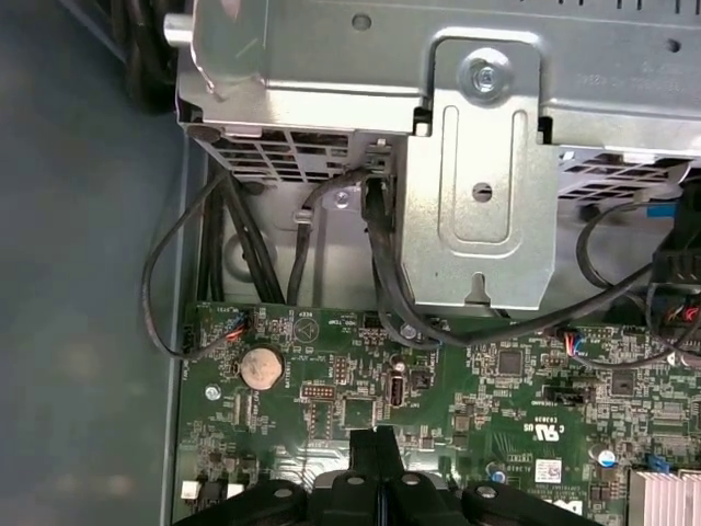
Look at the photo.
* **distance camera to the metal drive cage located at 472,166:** 13 cm
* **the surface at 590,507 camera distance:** 21 cm
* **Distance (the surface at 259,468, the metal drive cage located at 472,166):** 17 cm
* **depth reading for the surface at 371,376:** 21 cm
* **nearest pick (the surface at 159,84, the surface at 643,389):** the surface at 159,84
